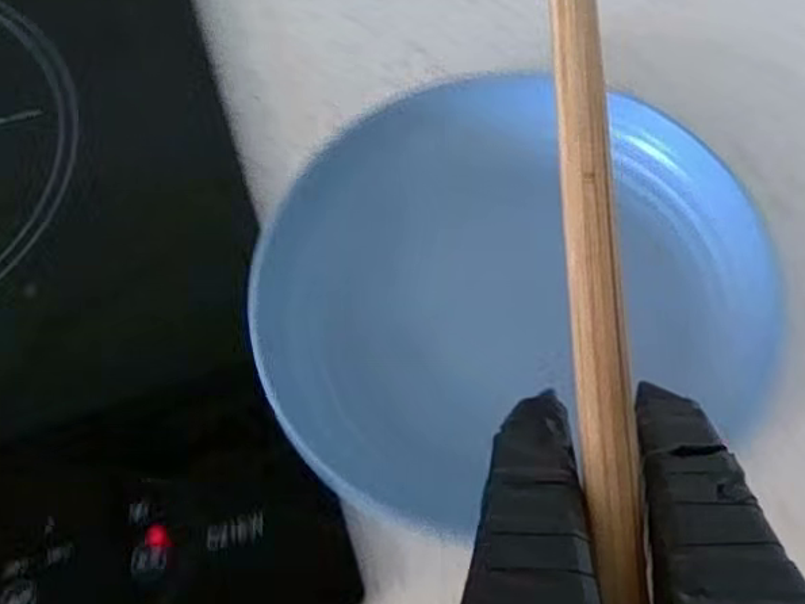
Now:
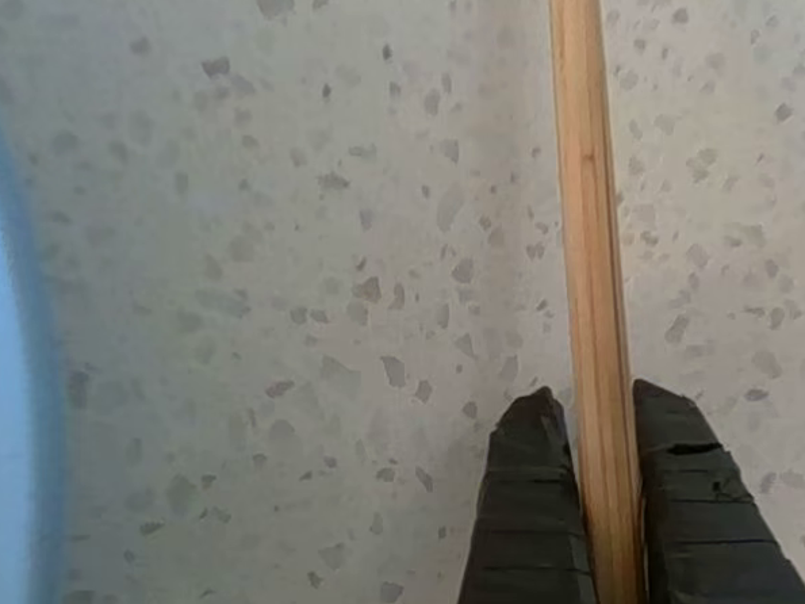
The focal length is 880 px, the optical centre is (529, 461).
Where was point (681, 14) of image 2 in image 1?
out of view
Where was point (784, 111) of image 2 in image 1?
out of view
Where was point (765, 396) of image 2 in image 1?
out of view
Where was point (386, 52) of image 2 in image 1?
out of view
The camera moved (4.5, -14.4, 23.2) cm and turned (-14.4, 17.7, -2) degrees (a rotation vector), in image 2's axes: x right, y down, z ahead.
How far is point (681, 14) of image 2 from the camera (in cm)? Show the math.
In image 1: out of view, so can't triangulate
Depth ≈ 14.9 cm
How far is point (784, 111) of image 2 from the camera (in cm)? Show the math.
In image 1: out of view, so can't triangulate
Depth ≈ 15.6 cm
